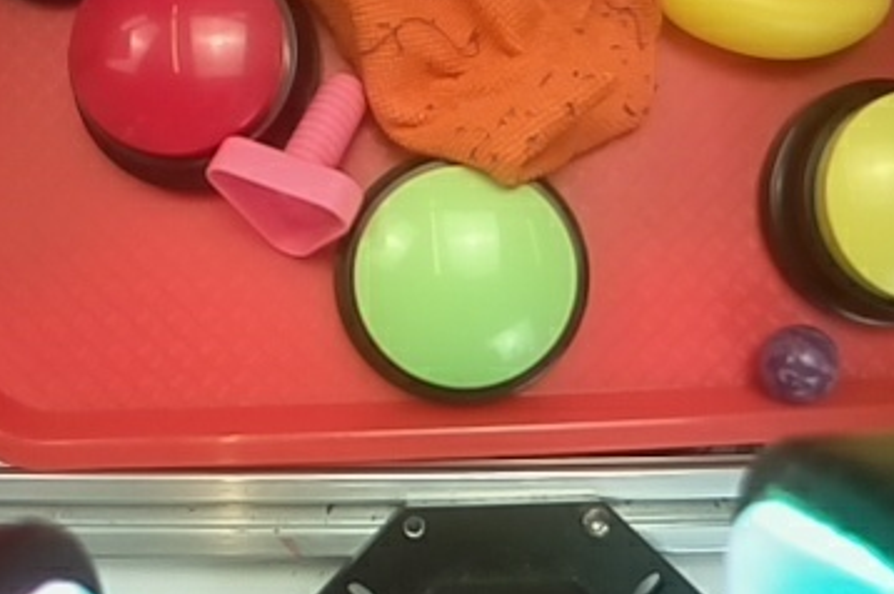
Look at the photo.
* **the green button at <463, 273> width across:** 7.2cm
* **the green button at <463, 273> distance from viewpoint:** 25.6cm
